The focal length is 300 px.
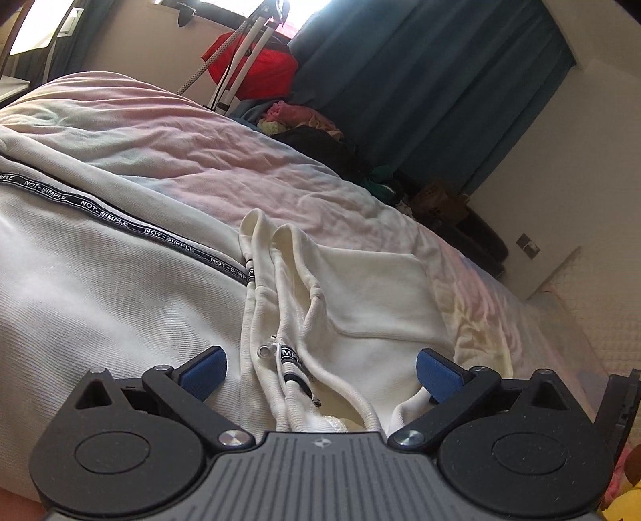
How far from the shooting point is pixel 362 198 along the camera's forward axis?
62.7 cm

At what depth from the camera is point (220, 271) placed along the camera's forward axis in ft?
0.690

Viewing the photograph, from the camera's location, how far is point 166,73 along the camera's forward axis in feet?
3.728

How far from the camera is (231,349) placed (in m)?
0.180

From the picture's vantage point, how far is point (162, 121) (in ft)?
1.118

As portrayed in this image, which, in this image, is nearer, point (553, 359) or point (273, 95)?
point (553, 359)

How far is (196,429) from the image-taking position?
2.46 inches

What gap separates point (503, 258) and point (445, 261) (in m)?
1.224

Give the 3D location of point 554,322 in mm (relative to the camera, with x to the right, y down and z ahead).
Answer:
(943, 176, 938)

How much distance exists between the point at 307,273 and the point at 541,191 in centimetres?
183.8

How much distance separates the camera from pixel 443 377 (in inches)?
4.41

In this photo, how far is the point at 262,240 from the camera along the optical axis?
25.8 centimetres

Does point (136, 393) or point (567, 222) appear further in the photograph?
point (567, 222)

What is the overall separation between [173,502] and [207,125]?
499 mm

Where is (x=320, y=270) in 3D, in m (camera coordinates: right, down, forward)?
(-0.003, -0.008, 0.281)

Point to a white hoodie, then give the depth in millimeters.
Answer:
[100,289], 133 millimeters

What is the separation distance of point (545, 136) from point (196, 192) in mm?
2103
